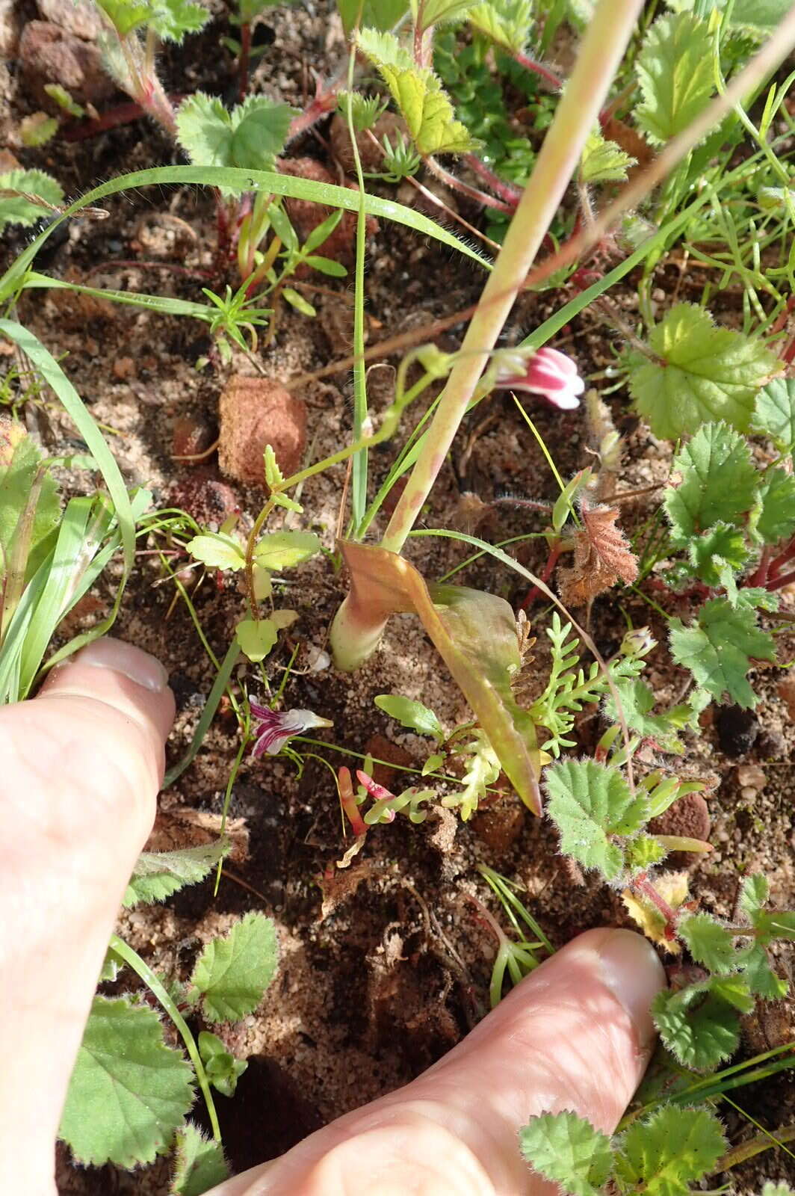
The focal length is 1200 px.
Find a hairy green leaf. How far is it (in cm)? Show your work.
Pixel: (125, 1087)
Edge pixels: (117, 1164), (131, 1000)
Size in the image = √((131 - 117)² + (1164 - 1000)²) = 165 px
True size ≈ 2.1 cm
Depth = focal length · true size / size in the image = 1200 · 2.1 / 165 = 15.3 cm
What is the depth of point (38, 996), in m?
0.142
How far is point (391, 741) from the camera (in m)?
0.178
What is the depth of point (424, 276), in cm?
19.8
